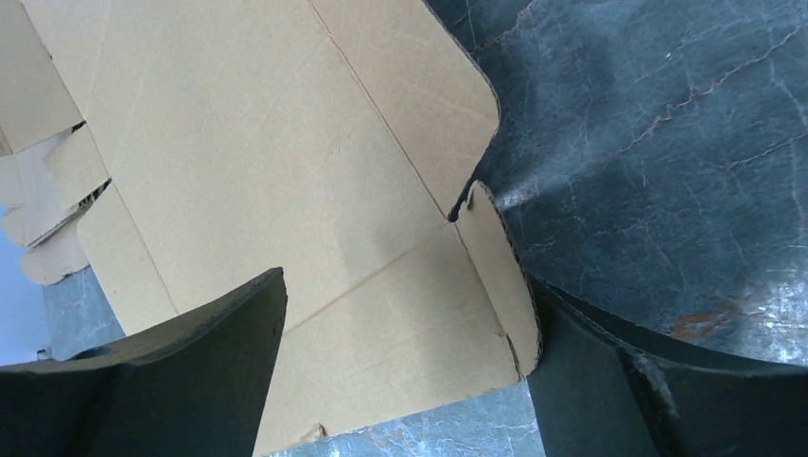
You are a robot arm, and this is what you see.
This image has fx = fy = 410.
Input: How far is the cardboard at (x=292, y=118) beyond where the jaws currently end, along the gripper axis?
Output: Approx. 0.085 meters.
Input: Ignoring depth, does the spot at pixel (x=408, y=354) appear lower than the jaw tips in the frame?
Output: Yes.
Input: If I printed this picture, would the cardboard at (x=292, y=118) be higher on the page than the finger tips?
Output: Yes.
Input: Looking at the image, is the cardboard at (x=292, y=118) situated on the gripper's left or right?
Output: Left.
